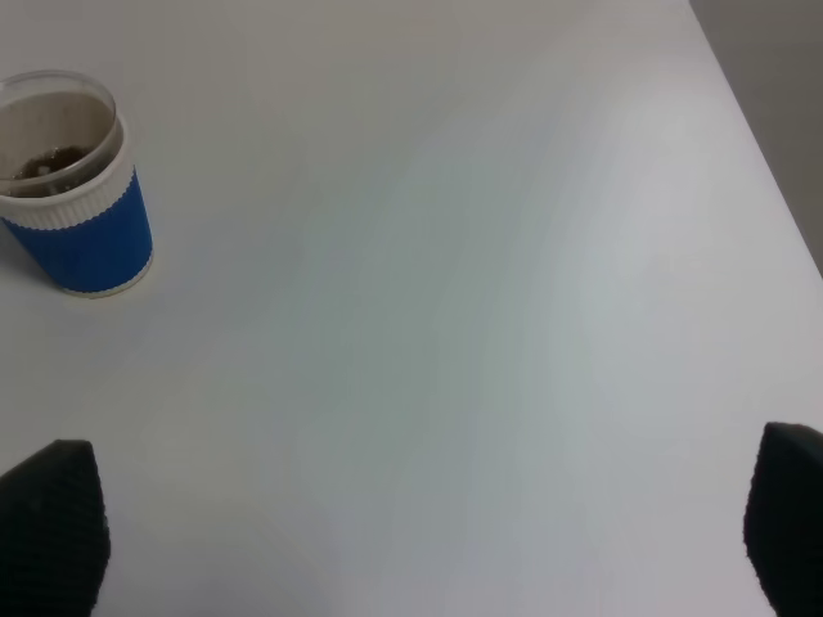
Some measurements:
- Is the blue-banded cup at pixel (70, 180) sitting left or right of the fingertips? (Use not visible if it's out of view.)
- Left
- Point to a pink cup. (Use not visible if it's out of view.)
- not visible
